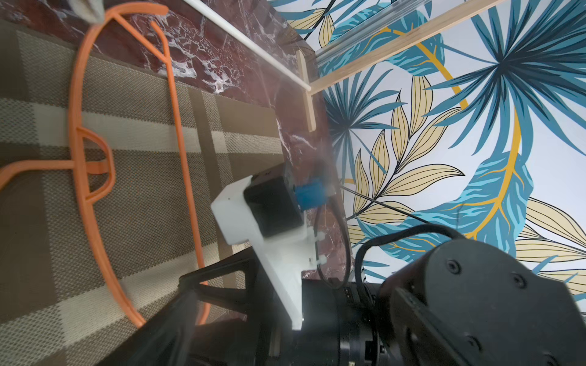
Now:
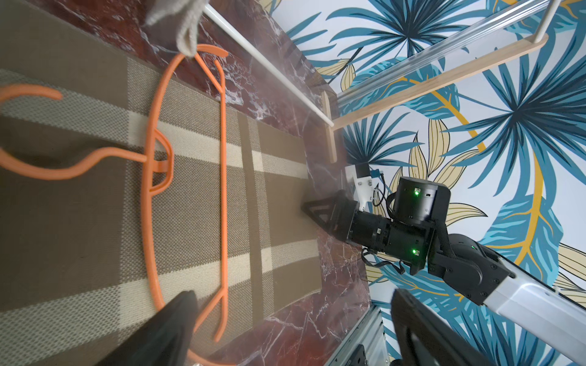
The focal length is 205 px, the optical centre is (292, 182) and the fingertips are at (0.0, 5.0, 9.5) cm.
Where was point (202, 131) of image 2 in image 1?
[142, 116]
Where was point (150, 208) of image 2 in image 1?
[92, 216]
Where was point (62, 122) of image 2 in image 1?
out of view
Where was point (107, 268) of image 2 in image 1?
[39, 289]
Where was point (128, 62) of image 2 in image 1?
[18, 37]
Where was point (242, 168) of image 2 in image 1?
[200, 152]
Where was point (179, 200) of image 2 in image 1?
[123, 200]
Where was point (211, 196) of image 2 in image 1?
[163, 190]
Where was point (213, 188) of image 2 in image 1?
[165, 180]
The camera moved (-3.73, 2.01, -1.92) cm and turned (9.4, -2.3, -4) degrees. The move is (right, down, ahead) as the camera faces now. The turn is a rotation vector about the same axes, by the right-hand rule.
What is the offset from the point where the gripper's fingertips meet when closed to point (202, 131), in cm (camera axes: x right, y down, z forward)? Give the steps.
Match in image 1: (142, 116)
Lens distortion: small
Without the rotation = (142, 116) rotated by (-9.4, 2.3, 4) degrees = (163, 144)
Shift in x = 163 − 202 = -39 px
Pixels from centre = 163 − 292 = -129 px
Depth = (focal length × move right − pixels from centre × move ahead) ÷ shift = (205 × (-3.73) − (-129) × (-1.92)) ÷ (-39) = (-764.65 − 247.68) ÷ (-39) = -1012.33 ÷ (-39) = 26.0 cm
Right of the camera ≈ -11.4 cm
Down from the camera ≈ -6.0 cm
Offset = (right, down, depth) − fingertips = (-11.4, -6.0, 26.0) − (0.0, 5.0, 9.5) = (-11.4, -11.0, 16.5) cm
Between the fingers? no
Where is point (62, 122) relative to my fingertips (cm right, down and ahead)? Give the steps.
Match in image 1: out of view, so can't triangulate
Estimated depth ≈ 15.8 cm
Right of the camera ≈ -17.8 cm
Down from the camera ≈ -4.3 cm
Offset = (right, down, depth) − fingertips = (-17.8, -4.3, 15.8) − (0.0, 5.0, 9.5) = (-17.8, -9.3, 6.3) cm
Between the fingers? no
